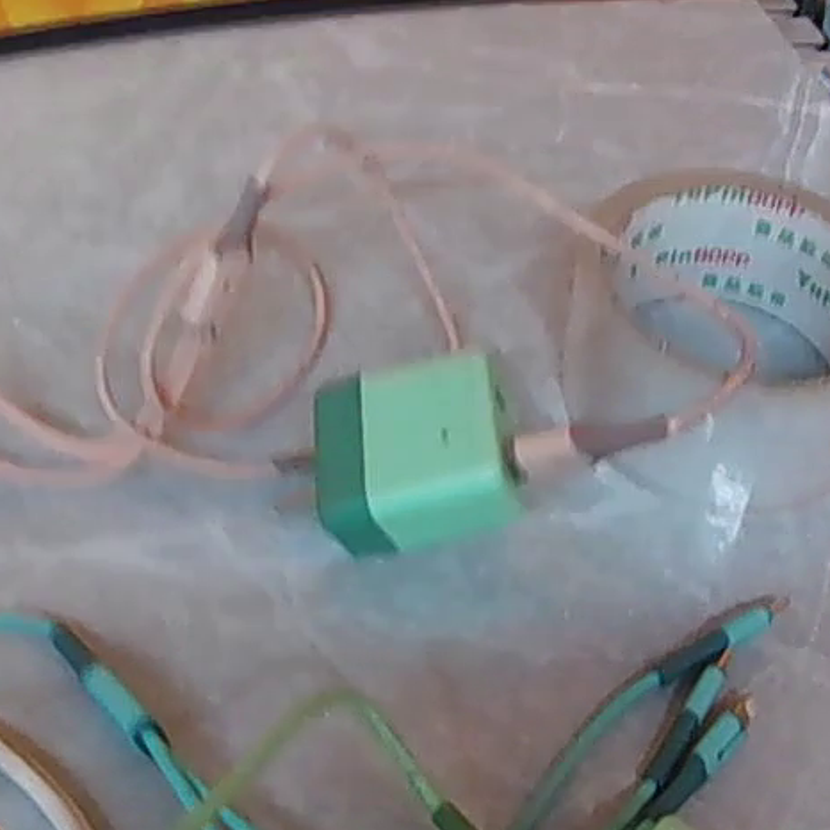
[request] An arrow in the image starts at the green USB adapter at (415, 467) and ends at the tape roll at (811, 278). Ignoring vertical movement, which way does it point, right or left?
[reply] right
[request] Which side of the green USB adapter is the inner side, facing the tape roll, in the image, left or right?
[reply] right
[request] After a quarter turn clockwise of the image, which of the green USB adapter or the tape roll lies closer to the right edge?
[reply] the tape roll
